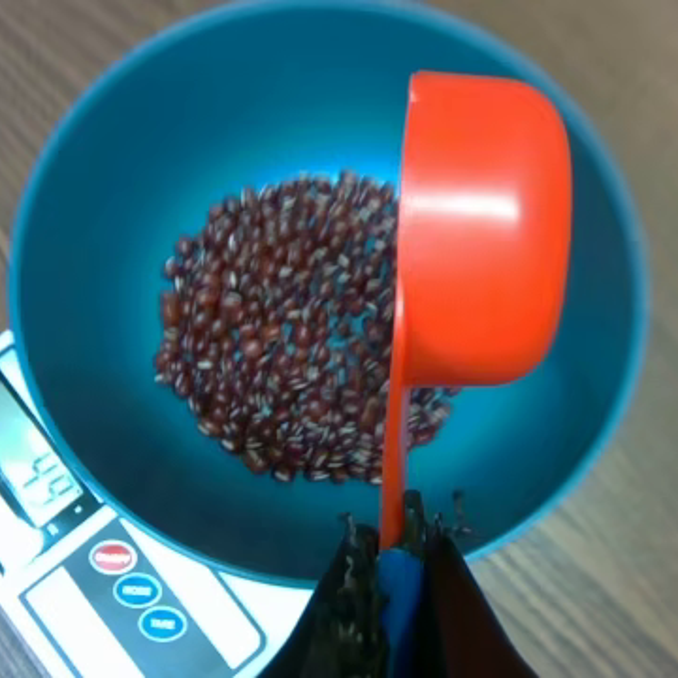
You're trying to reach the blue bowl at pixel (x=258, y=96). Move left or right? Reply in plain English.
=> Measured against the claw, the blue bowl at pixel (x=258, y=96) lies left.
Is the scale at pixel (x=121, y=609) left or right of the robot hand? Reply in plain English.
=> The scale at pixel (x=121, y=609) is positioned to the gripper's left.
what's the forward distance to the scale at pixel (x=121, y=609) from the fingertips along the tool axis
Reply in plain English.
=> The approach-axis offset between the TCP and the scale at pixel (x=121, y=609) is 7.8 cm.
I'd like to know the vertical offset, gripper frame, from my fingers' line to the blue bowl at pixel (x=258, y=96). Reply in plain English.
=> In the tool frame, the up-or-down offset from the tool line to the blue bowl at pixel (x=258, y=96) is 5.9 cm up.
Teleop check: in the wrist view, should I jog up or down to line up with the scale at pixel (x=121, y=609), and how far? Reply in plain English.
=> For the arm to point straight at the scale at pixel (x=121, y=609), its up/down shift in the gripper's own frame is 10.0 cm down.
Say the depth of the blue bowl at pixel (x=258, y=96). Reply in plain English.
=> The blue bowl at pixel (x=258, y=96) lies at roughly 20.3 cm from the camera.
